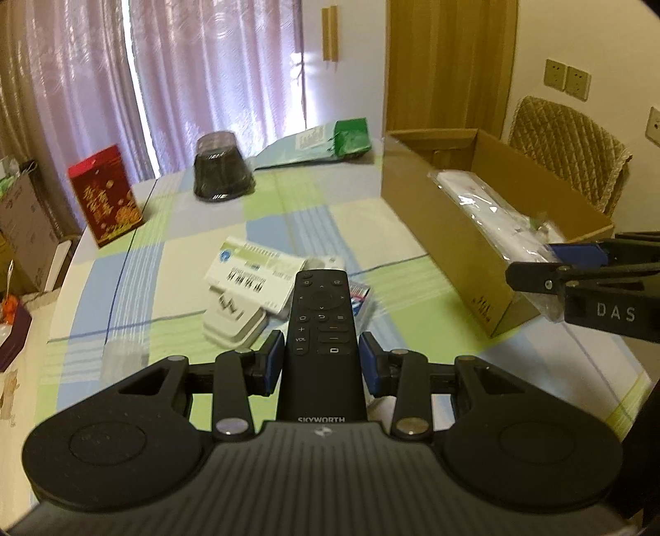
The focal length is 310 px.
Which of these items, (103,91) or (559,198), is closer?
(559,198)

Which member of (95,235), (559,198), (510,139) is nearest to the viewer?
(559,198)

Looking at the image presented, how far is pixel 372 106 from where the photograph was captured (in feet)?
2.615

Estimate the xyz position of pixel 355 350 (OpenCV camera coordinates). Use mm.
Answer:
(16, 42, 144)

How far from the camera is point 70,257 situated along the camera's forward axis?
1.055 metres

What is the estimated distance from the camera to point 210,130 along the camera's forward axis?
53.32 inches

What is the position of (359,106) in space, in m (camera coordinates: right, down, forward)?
(0.112, -0.495, 0.878)

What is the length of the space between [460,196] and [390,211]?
30.6 cm

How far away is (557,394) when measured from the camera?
0.248 meters

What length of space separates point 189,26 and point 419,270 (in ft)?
4.683

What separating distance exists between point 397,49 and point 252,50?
86.0 centimetres

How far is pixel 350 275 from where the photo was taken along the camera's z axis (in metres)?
0.405

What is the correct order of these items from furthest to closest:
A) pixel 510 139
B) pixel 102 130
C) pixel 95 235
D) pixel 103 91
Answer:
pixel 102 130 → pixel 103 91 → pixel 510 139 → pixel 95 235

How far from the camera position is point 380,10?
22.70 inches

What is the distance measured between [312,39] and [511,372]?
1350 mm

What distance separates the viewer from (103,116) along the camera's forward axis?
106.3 centimetres

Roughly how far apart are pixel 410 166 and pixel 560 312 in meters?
0.320

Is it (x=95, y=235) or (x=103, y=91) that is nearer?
(x=95, y=235)

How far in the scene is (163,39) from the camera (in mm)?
974

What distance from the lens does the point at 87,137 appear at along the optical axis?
1.082 m

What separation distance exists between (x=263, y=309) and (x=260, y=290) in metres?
0.024

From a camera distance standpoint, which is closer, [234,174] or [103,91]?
[234,174]

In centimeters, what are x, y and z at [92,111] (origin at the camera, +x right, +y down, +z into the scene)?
(-109.3, -72.2, 101.9)
